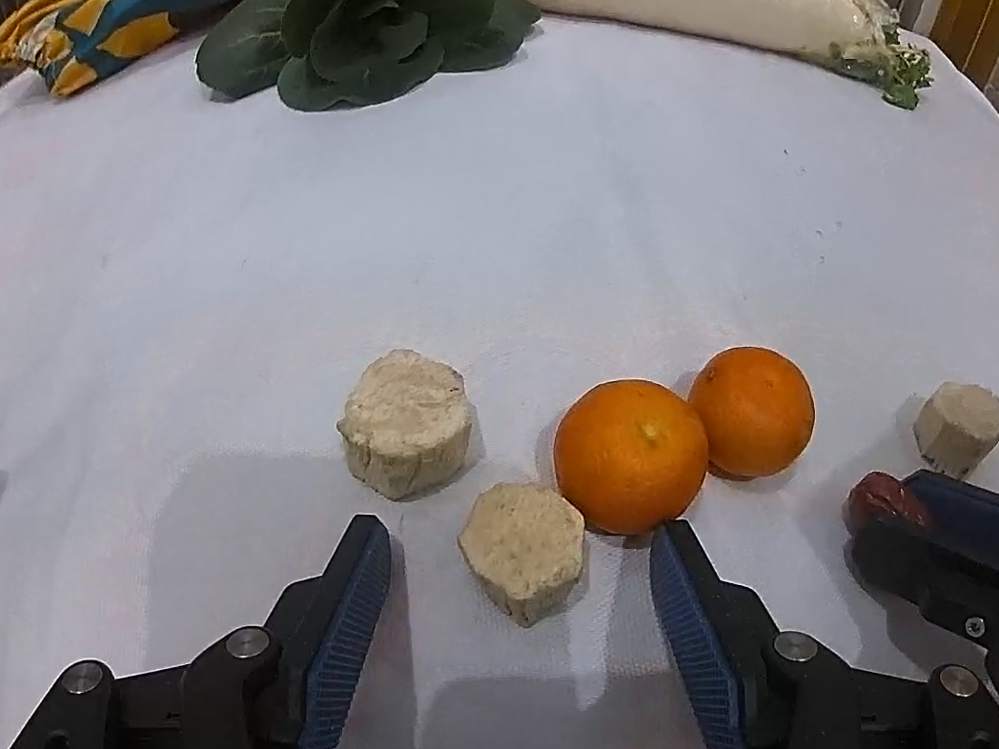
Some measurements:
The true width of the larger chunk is 3.0 centimetres.
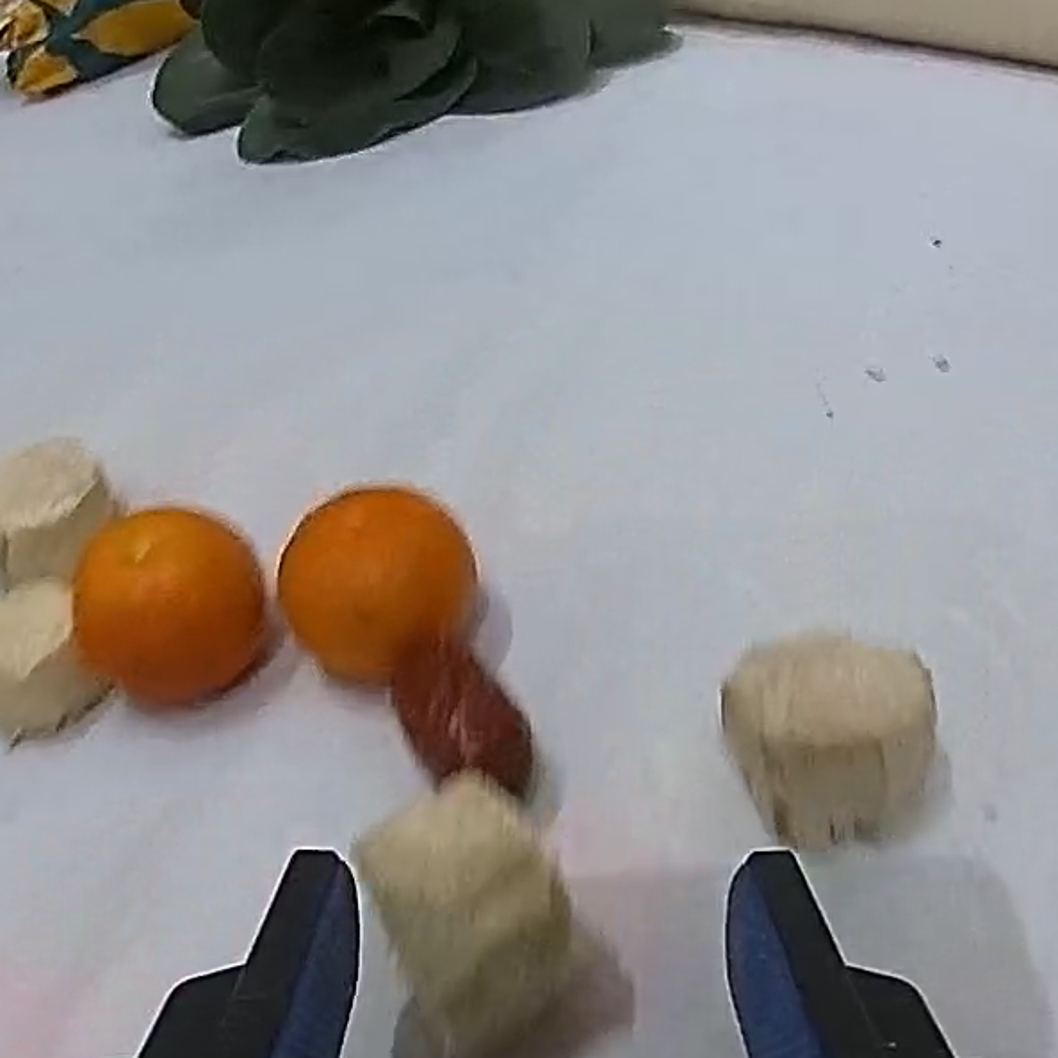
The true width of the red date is 1.6 centimetres.
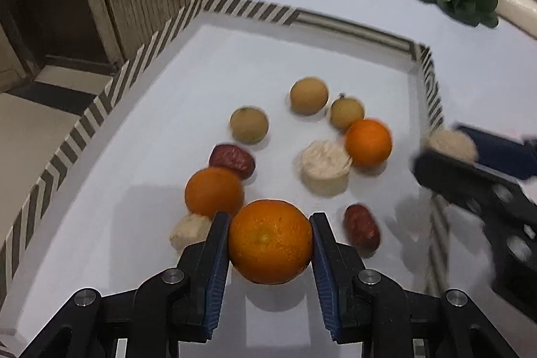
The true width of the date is 1.9 centimetres.
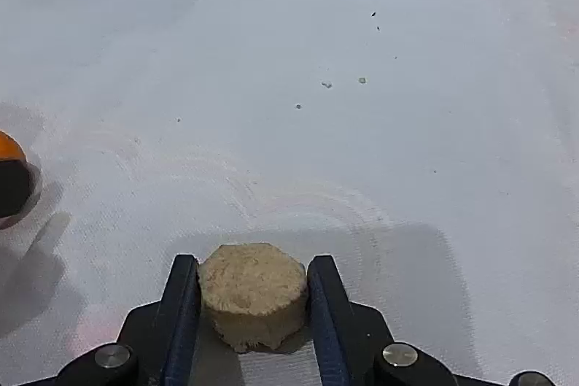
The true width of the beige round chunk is 2.6 centimetres.
